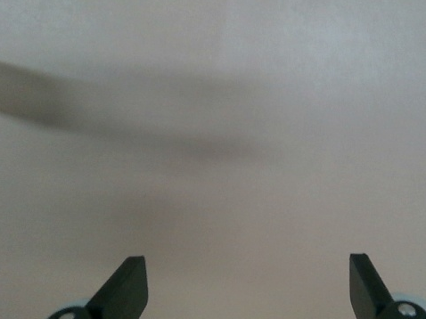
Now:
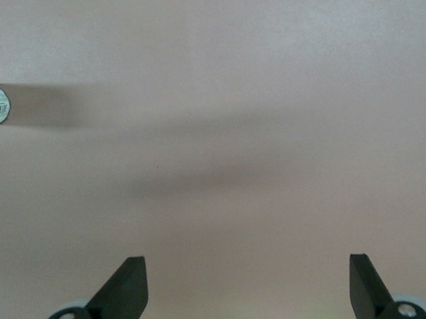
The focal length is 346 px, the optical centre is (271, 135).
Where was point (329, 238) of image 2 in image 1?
[318, 312]
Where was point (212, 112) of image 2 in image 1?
[225, 149]
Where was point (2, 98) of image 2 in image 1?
out of view
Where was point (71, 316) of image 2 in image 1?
on the gripper
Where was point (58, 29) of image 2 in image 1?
[64, 9]
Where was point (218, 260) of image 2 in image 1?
[189, 310]
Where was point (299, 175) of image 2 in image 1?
[305, 240]
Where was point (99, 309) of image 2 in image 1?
on the gripper
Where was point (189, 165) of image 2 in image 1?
[183, 201]
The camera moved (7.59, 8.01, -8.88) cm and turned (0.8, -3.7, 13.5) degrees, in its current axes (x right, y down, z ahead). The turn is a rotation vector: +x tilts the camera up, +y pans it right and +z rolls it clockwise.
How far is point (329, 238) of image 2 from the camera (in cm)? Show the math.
Match in image 1: (318, 312)
Lens distortion: small
With the camera's turn undone = (318, 312) rotated by (-0.8, 3.7, -13.5) degrees = (383, 302)
Disparity in y = 302 − 238 = 64 px
Pixels from centre = 302 − 135 = 167 px
Depth = (focal length × move down − pixels from centre × move ahead) ÷ disparity = (346 × 8.01 − 167 × (-8.88)) ÷ 64 = (2771.46 − (-1482.96)) ÷ 64 = 4254.42 ÷ 64 = 66.5 cm
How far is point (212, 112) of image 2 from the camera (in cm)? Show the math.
Match in image 1: (225, 149)
Lens distortion: small
With the camera's turn undone = (225, 149) rotated by (-0.8, 3.7, -13.5) degrees = (252, 161)
Disparity in y = 161 − 112 = 49 px
Pixels from centre = 161 − 135 = 26 px
Depth = (focal length × move down − pixels from centre × move ahead) ÷ disparity = (346 × 8.01 − 26 × (-8.88)) ÷ 49 = (2771.46 − (-230.88)) ÷ 49 = 3002.34 ÷ 49 = 61.3 cm
